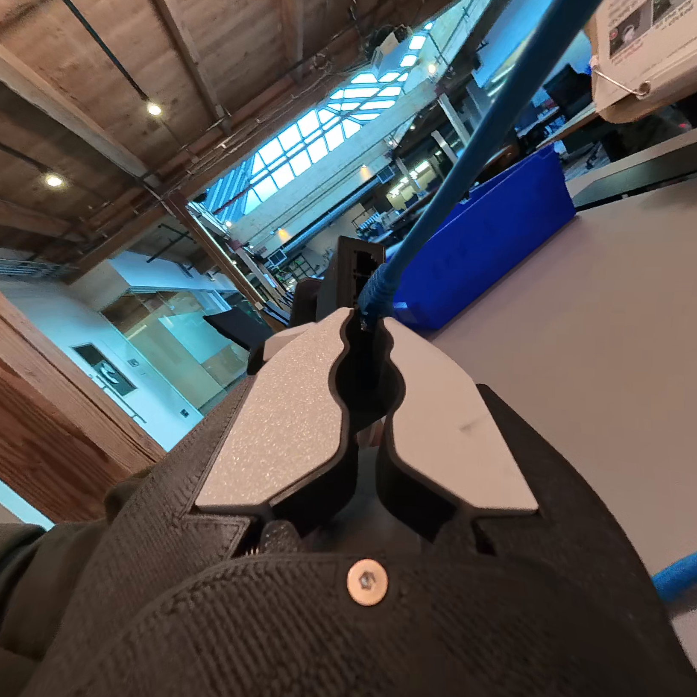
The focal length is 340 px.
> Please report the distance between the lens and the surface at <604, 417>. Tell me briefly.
Looks like 7 inches.
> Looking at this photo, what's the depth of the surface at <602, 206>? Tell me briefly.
Looks like 17 inches.
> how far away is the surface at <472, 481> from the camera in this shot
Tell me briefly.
I'd say 3 inches.
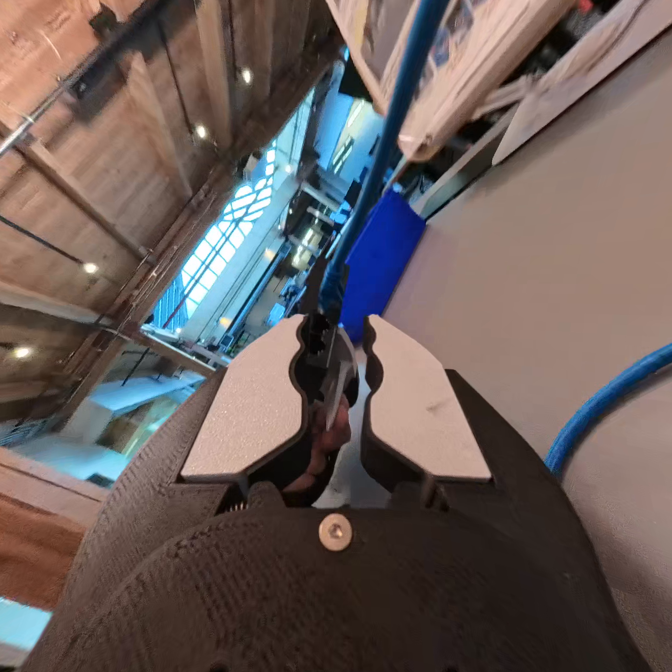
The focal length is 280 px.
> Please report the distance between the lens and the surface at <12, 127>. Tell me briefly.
Looks like 80 inches.
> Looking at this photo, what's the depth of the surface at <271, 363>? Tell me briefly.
Looks like 4 inches.
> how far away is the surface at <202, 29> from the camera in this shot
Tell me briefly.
I'd say 132 inches.
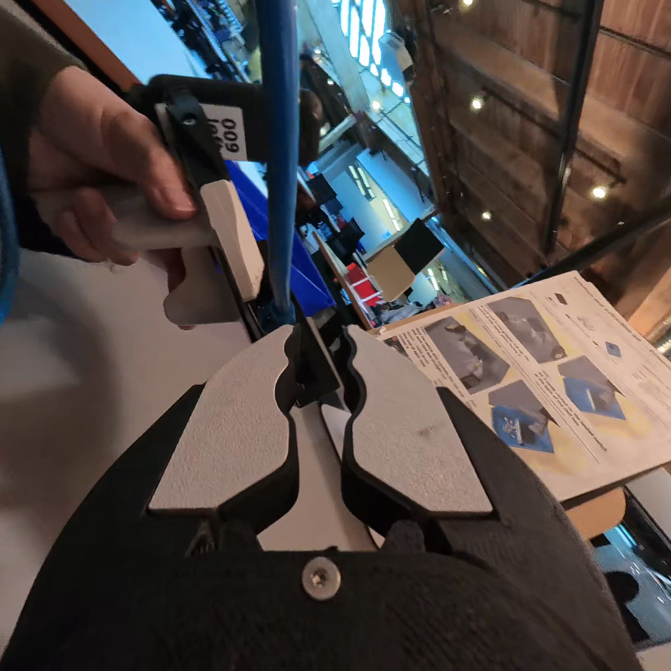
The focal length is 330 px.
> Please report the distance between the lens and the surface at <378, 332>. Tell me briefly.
Looks like 20 inches.
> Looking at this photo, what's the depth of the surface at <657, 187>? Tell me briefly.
Looks like 127 inches.
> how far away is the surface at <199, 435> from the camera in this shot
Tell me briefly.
I'd say 3 inches.
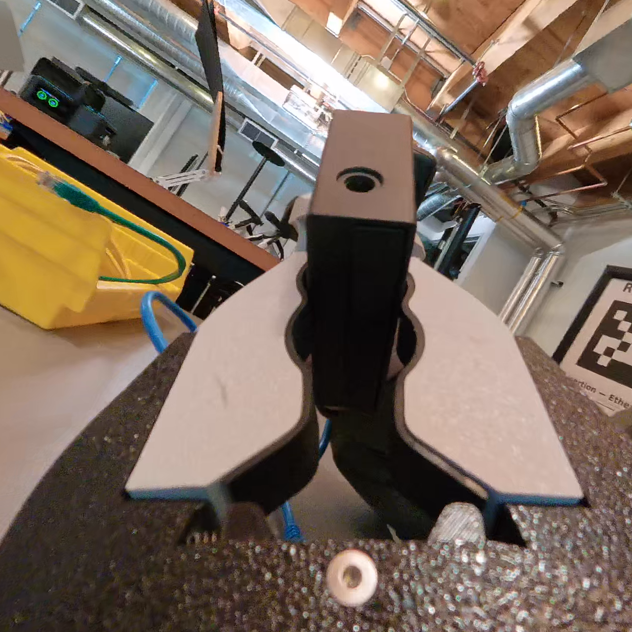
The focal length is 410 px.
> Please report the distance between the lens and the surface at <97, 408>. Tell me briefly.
Looks like 11 inches.
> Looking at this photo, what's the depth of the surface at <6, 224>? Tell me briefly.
Looks like 13 inches.
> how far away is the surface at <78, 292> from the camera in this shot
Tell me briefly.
I'd say 14 inches.
